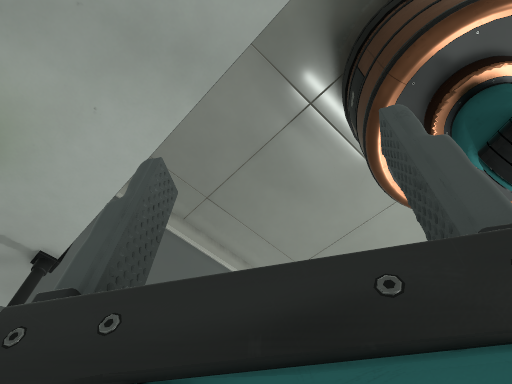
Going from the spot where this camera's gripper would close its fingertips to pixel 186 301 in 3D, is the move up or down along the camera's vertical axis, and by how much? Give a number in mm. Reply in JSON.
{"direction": "down", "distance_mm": 37}

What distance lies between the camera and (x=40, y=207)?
25.41 inches

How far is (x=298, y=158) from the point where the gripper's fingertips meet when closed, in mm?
1297

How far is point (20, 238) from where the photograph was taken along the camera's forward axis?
0.692m

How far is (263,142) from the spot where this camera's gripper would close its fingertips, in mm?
1256

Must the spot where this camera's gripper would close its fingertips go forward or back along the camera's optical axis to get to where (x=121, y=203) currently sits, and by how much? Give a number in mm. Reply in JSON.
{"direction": "back", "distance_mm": 25}

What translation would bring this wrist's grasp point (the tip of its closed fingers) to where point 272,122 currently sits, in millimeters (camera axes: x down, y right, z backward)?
(-247, 56, -1193)

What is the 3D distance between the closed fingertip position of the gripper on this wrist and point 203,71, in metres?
0.383

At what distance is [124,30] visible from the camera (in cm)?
46.6

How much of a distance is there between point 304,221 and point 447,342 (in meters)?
1.592

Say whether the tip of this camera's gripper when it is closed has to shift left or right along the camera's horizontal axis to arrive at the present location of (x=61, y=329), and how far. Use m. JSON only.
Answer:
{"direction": "left", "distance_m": 0.043}

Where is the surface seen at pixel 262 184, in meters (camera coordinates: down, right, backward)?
(-0.032, 0.028, -1.511)

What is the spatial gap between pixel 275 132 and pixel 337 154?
0.267 meters

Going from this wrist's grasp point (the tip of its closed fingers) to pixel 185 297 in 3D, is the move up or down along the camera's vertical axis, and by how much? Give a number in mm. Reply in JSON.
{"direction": "down", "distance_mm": 36}

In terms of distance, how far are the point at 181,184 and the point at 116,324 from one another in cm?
148.8

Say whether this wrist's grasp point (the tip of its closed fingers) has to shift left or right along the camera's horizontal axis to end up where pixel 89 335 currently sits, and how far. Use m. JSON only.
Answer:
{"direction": "left", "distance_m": 0.036}

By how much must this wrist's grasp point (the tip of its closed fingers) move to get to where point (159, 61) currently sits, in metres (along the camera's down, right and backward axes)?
(-0.163, -0.139, -0.337)

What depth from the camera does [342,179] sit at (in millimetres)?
1486

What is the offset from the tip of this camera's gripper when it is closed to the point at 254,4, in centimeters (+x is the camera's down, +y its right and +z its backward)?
(-21.8, -0.8, -29.3)

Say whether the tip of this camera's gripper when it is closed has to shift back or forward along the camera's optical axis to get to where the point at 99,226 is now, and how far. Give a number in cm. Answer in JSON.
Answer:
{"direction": "back", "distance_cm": 3.2}
